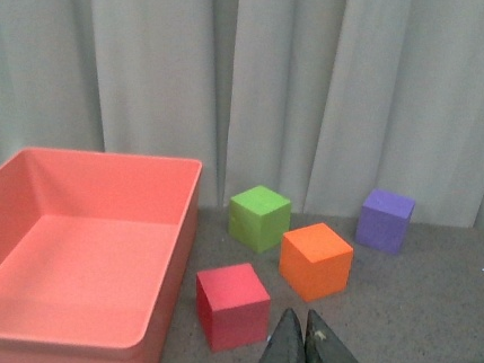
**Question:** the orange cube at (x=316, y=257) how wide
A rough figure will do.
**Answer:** 0.09 meters

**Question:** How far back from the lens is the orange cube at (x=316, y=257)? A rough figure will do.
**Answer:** 0.50 meters

